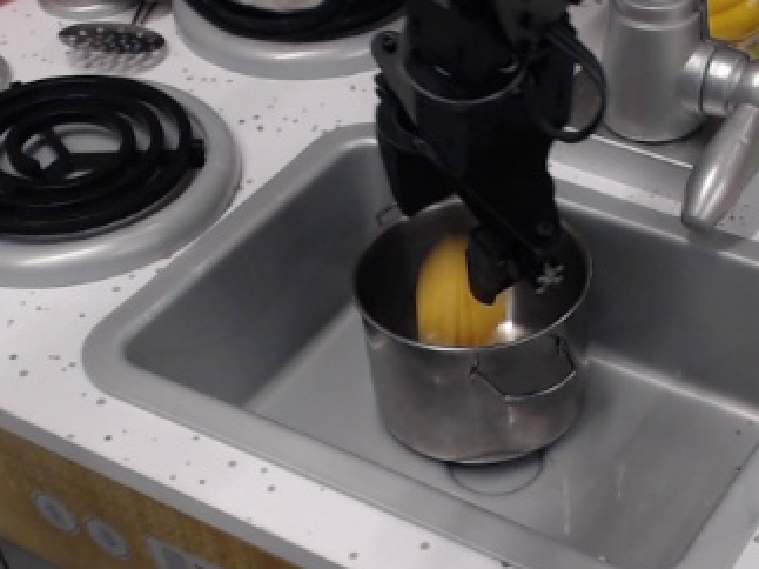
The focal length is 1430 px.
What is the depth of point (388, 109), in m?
0.50
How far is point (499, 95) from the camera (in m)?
0.44
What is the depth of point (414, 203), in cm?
54.4
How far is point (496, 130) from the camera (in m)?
0.46
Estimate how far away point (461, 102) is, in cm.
43.4
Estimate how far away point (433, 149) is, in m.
0.48
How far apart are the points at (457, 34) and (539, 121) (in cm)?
6.4
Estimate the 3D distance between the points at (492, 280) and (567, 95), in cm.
6.9
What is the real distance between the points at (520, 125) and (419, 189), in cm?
7.9
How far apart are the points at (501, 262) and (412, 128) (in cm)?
6.2
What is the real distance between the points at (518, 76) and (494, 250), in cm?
6.5
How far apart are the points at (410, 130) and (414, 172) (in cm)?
2.5
